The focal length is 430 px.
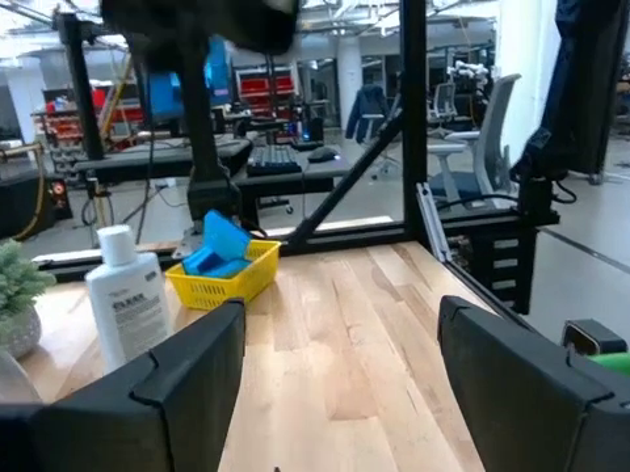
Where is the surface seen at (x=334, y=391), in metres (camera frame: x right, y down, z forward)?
(0.018, 0.153, 0.416)

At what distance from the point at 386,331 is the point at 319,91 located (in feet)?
14.299

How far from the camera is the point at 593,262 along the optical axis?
9.513 feet

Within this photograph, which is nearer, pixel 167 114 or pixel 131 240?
pixel 131 240

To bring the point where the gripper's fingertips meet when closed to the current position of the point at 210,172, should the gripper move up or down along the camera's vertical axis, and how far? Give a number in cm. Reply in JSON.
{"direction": "up", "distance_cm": 12.4}

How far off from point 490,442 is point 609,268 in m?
3.334

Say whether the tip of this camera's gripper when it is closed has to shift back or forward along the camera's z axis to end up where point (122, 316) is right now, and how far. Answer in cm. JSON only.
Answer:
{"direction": "forward", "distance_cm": 25.5}

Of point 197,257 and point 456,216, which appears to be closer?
point 197,257

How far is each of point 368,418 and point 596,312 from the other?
2434 mm

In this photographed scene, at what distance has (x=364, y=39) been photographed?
4438mm

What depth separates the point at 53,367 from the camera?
1.610 ft

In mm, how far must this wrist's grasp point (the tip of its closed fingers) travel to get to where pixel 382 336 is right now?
412

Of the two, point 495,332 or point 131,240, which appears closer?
point 495,332

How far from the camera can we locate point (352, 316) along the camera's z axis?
55.3 cm

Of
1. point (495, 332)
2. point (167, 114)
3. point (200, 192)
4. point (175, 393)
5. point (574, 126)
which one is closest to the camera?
point (175, 393)

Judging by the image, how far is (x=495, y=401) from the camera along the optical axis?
0.080 meters

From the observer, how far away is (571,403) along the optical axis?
0.199 feet

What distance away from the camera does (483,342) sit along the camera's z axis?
0.274 ft

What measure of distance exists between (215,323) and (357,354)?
0.405 meters

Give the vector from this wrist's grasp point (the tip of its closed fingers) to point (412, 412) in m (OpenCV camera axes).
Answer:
(0.080, 0.138, 0.271)

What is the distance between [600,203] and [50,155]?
600.5 centimetres

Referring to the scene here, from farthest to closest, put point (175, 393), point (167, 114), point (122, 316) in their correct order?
point (167, 114) → point (122, 316) → point (175, 393)

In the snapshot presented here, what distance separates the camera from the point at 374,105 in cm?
472.4

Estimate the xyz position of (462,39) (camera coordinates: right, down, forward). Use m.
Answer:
(1.533, -2.045, 4.448)

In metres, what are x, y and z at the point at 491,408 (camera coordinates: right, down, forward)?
(0.034, 0.033, 0.082)

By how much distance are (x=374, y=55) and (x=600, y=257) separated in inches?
114.91

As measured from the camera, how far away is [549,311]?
235.3 cm
